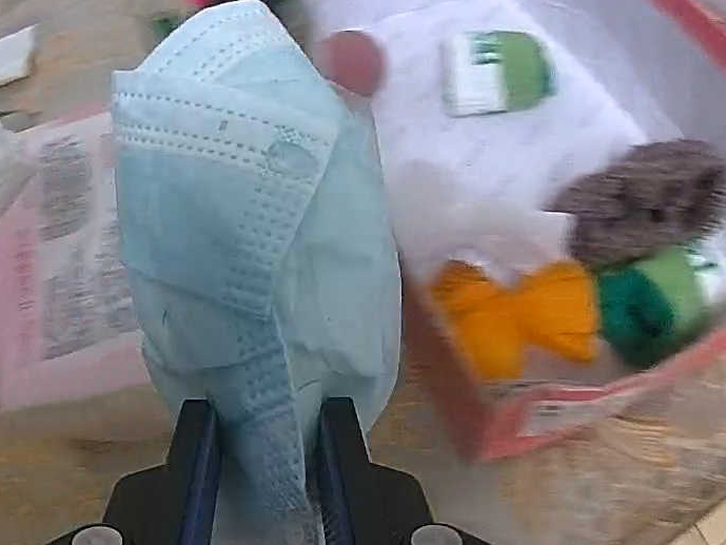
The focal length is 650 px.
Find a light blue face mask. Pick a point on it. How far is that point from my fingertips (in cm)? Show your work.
Where the fingertips would meet: at (277, 430), depth ≈ 12.9 cm
Light blue face mask: at (256, 198), depth ≈ 11.4 cm
Ahead = object depth - fingertip depth = 11.4 - 12.9 = -1.5 cm
Right of the fingertips ≈ -0.4 cm
Down from the fingertips ≈ -4.6 cm
Distance = √(ahead² + right² + down²) = √((-1.5)² + (-0.4)² + (-4.6)²) = 4.9 cm
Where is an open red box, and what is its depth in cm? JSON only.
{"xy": [619, 398], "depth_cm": 19.7}
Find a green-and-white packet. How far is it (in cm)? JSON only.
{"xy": [493, 70], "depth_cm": 30.1}
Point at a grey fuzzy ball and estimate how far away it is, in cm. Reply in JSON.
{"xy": [639, 198], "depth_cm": 21.9}
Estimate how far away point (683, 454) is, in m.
0.210
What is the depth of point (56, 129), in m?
0.286
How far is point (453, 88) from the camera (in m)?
0.308
